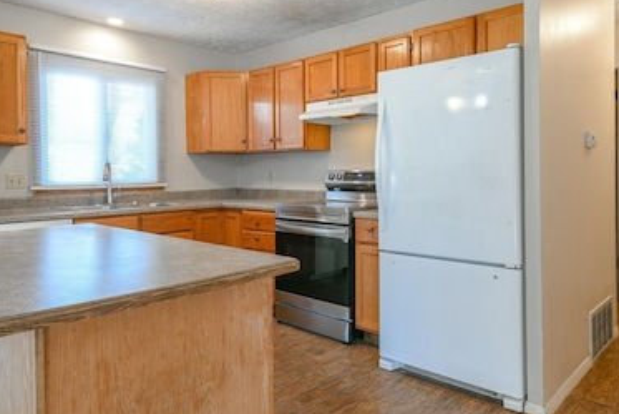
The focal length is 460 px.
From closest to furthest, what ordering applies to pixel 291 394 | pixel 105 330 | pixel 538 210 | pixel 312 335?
pixel 105 330 < pixel 538 210 < pixel 291 394 < pixel 312 335

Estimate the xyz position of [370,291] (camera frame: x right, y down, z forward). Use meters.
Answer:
(0.43, 0.56, 3.13)

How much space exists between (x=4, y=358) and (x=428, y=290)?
195 cm

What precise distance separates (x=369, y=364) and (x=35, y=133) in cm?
308

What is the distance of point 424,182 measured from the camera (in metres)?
2.53

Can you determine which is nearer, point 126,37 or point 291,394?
point 291,394

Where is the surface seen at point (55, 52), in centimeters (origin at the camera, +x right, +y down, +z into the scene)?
(-204, -126, 381)

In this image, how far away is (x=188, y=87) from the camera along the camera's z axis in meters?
4.68

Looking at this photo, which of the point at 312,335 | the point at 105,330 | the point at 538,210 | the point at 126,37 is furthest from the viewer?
the point at 126,37

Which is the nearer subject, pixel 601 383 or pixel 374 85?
pixel 601 383

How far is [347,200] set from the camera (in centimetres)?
377

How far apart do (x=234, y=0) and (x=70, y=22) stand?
148 cm

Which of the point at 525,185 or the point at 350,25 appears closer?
the point at 525,185

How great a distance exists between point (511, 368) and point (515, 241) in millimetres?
618

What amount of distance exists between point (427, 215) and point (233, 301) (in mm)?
1436

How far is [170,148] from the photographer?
464 centimetres

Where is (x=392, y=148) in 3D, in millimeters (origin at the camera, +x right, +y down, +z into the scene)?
(499, -349, 2678)

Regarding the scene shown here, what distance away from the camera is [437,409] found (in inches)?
92.1

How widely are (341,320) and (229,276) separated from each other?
2165 mm

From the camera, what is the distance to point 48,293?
1.12m

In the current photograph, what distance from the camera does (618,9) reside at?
3.41m

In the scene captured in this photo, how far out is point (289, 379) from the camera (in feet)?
8.96

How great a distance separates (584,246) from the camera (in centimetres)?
261
